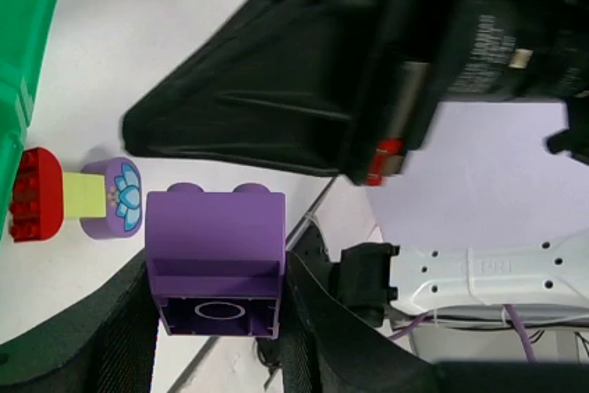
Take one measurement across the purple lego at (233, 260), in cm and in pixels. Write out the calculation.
Actual span ≈ 3.1 cm
Edge pixels: (146, 260), (284, 260)
Span in the image = 284 - 146 = 138 px
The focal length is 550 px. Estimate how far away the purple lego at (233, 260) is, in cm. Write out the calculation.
Depth = focal length · actual span / span in the image = 550 · 3.1 / 138 = 12.4 cm
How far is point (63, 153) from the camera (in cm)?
42.0
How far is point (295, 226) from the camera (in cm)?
71.4
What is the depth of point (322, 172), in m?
0.203
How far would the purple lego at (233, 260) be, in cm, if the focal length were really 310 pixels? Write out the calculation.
Depth = focal length · actual span / span in the image = 310 · 3.1 / 138 = 7.0 cm
